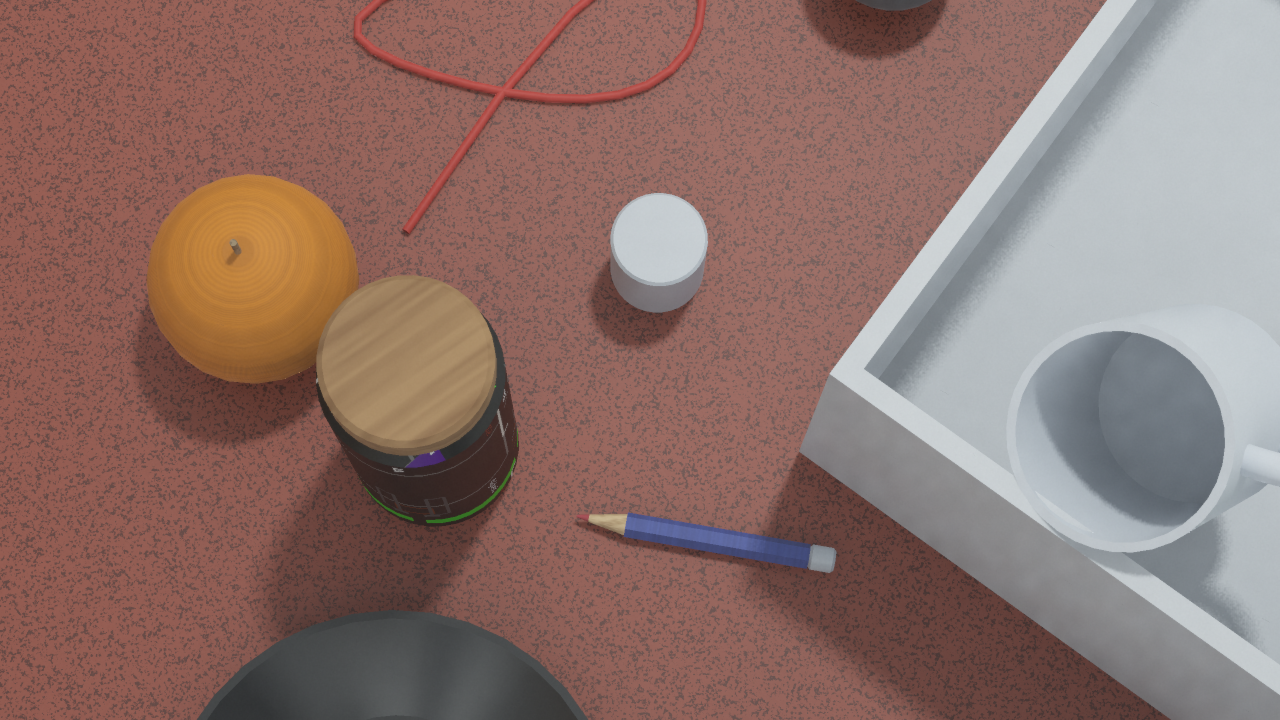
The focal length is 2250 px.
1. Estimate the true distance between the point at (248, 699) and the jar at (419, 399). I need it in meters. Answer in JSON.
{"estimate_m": 0.155}
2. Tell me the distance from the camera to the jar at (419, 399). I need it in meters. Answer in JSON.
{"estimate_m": 0.696}
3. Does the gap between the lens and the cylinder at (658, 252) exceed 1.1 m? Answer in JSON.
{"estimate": false}
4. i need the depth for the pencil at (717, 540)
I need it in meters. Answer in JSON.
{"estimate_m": 0.813}
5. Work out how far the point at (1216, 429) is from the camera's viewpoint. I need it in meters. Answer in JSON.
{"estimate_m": 0.767}
